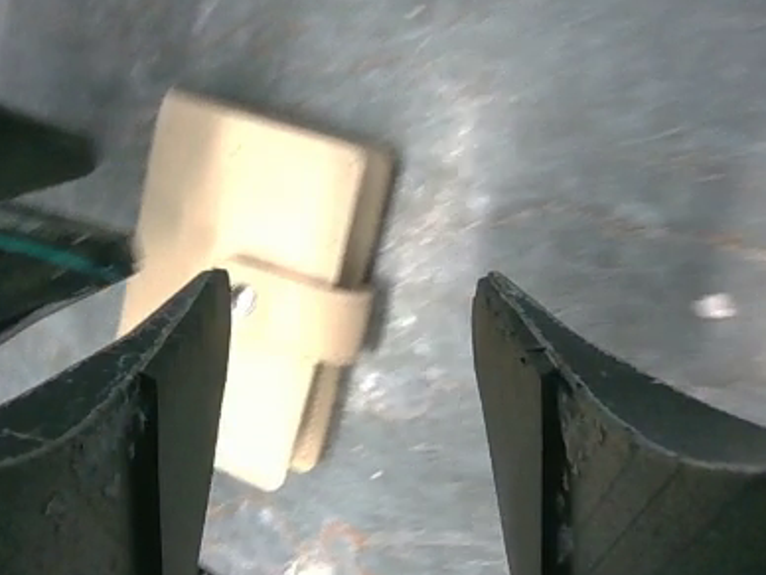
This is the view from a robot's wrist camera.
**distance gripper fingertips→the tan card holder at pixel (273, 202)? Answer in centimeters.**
8.1 centimeters

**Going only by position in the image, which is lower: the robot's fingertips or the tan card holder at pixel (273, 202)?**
the robot's fingertips

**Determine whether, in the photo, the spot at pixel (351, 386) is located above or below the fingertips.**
below

